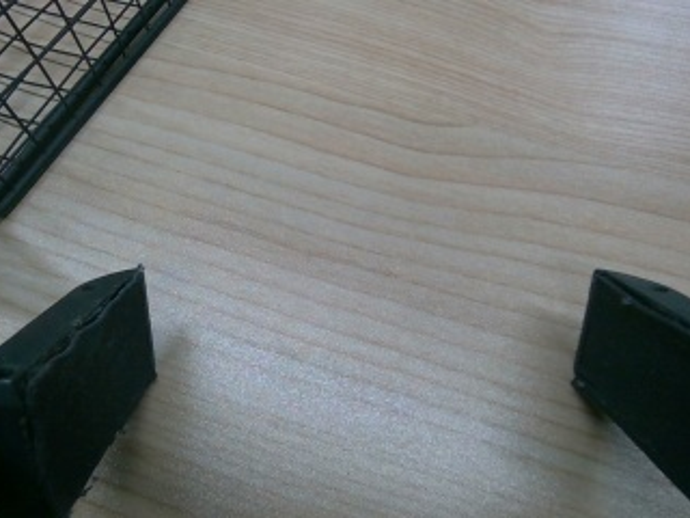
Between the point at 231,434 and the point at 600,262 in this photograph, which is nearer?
the point at 231,434

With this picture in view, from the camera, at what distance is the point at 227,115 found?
0.424ft

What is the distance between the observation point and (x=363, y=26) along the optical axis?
0.485 feet

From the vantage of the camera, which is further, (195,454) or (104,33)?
(104,33)

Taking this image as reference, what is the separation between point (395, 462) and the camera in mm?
90

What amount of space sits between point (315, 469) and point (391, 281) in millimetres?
43

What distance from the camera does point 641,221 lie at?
0.117m

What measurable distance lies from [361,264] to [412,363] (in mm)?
25

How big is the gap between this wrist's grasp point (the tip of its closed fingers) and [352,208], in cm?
1.9

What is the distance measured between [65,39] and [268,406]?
0.426ft

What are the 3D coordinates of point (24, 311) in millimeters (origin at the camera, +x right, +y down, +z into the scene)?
(-71, 12, 101)

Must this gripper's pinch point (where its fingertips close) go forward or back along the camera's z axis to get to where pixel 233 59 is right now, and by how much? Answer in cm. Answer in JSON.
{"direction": "forward", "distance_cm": 2.7}

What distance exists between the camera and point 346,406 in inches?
3.70

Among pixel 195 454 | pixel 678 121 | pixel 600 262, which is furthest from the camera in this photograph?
pixel 678 121

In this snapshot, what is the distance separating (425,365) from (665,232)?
0.227ft

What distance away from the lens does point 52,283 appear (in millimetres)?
104

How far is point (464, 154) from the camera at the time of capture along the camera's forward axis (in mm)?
125

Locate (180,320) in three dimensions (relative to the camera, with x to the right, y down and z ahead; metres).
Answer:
(-0.036, 0.013, 0.101)

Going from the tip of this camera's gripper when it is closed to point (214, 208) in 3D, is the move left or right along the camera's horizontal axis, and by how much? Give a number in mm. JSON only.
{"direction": "left", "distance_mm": 36}

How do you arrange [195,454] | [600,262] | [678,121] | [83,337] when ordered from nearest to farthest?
1. [83,337]
2. [195,454]
3. [600,262]
4. [678,121]

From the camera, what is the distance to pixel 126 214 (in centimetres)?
11.3

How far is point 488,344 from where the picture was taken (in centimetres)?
10.1

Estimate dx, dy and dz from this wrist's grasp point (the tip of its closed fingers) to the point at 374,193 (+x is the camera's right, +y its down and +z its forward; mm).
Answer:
(4, -23, 6)

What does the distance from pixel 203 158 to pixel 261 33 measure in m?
0.051

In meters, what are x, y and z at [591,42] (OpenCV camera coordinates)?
(0.076, -0.067, 0.147)

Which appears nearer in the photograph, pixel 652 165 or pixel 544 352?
pixel 544 352

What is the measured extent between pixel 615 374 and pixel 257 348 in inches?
2.59
